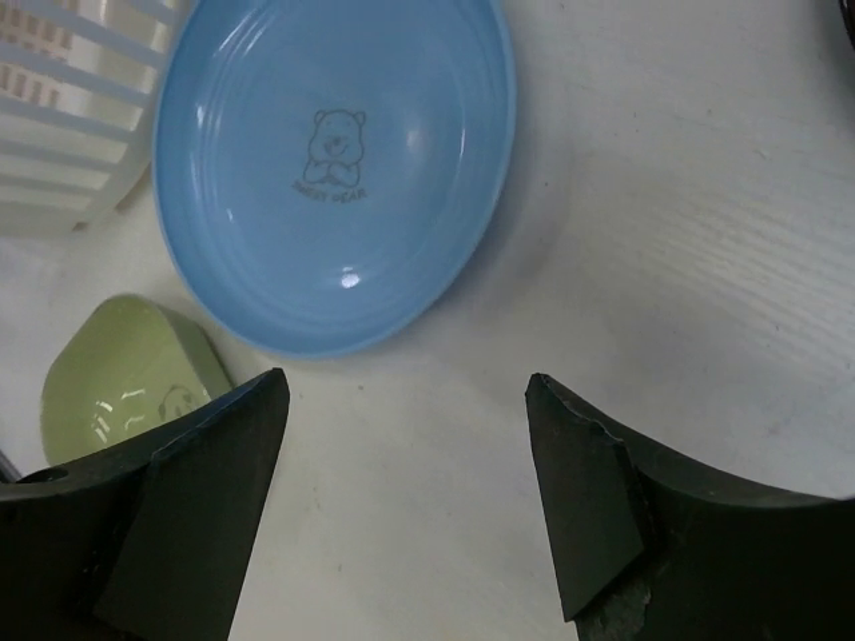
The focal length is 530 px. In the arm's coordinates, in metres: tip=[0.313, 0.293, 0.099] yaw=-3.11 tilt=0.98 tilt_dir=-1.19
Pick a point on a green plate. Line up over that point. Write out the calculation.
Green plate: at (138, 367)
Where the gripper would land: (502, 370)
Offset right in the picture ≈ -0.230 m
Offset up in the picture ≈ -0.007 m
Picture right, in the arm's axes = (cos(yaw), sin(yaw)) = (cos(-3.11), sin(-3.11)) = (-1.000, -0.032)
Picture up, in the arm's axes = (-sin(yaw), cos(yaw)) = (0.032, -1.000)
Move = offset right · picture right + offset up · picture up = -0.230 · (-1.000, -0.032) + (-0.007) · (0.032, -1.000) = (0.230, 0.014) m
Target = tip + move = (0.313, 0.293) + (0.230, 0.014) = (0.543, 0.307) m
Distance to move = √(0.230² + 0.014²) = 0.230 m
Lined up before moving (within 0.02 m)? 0.230 ≥ 0.02, so no
